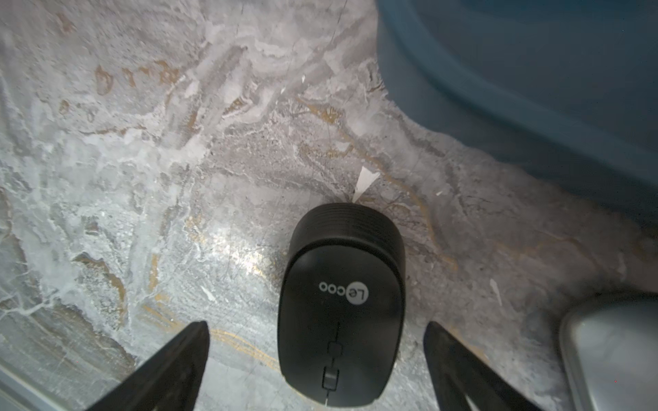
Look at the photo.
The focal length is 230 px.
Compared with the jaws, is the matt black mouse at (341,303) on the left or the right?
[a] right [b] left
[a] right
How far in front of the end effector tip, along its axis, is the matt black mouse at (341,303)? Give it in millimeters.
6 millimeters
